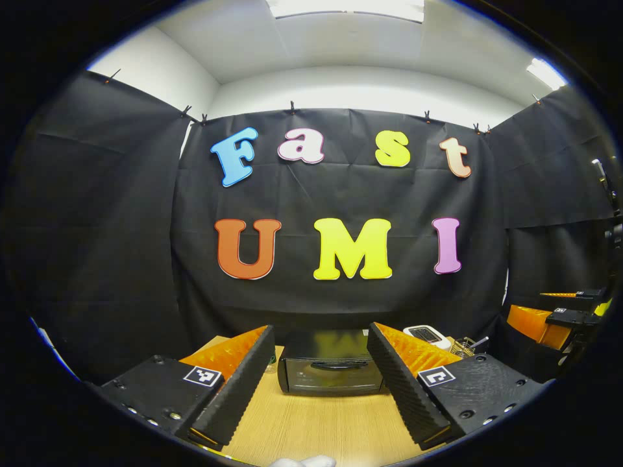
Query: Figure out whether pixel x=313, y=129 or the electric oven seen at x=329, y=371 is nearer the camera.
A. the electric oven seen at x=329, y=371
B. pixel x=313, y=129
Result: A
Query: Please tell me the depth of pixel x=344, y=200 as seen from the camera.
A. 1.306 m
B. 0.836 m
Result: B
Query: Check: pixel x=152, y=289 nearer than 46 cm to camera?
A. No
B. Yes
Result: A
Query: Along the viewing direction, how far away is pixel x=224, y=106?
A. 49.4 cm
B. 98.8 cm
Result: B
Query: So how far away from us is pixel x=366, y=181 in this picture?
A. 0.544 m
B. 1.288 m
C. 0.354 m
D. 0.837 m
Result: D
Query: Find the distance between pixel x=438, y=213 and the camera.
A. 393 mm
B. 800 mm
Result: B
